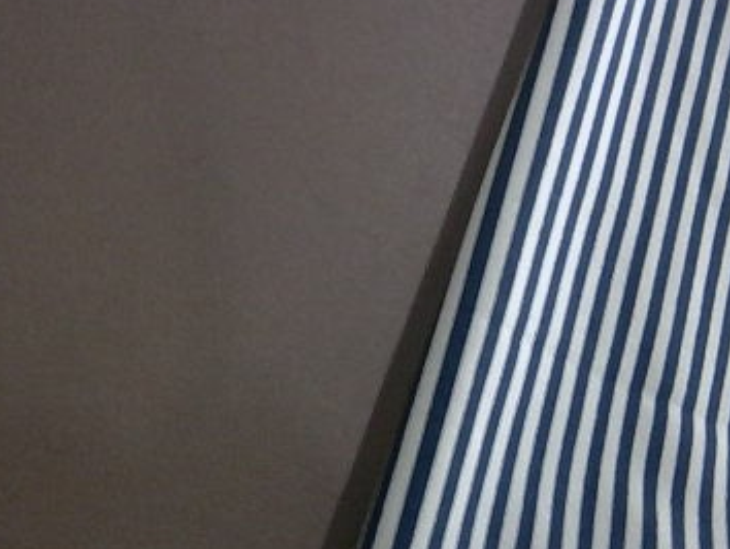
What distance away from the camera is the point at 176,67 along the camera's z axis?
0.560ft

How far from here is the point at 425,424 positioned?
178mm

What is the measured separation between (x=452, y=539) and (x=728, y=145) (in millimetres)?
108

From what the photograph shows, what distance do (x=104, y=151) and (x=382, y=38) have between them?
0.059 meters

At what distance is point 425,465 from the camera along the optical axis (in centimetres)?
17.5

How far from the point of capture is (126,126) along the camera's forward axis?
0.546 feet

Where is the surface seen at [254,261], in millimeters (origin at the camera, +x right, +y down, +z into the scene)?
(-20, -2, 173)

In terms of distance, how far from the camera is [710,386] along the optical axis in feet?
0.665

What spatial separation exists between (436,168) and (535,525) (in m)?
0.070

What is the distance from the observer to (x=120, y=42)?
0.167 m

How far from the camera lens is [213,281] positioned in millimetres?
170

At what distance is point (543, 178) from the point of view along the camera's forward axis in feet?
0.644

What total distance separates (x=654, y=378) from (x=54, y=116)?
12.6 centimetres

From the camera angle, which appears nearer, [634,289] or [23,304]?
[23,304]

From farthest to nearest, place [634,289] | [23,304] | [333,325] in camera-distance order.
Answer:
[634,289], [333,325], [23,304]

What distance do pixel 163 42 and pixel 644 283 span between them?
0.351 ft

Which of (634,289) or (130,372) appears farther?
(634,289)

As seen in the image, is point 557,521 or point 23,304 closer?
point 23,304

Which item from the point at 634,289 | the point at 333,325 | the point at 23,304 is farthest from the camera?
the point at 634,289

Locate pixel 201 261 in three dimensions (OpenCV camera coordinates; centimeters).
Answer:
(-2.9, -0.2, 16.9)

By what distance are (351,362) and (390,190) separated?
0.034 m

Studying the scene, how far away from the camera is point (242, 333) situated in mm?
171

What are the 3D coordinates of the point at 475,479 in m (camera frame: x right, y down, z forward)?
(0.020, 0.038, 0.177)
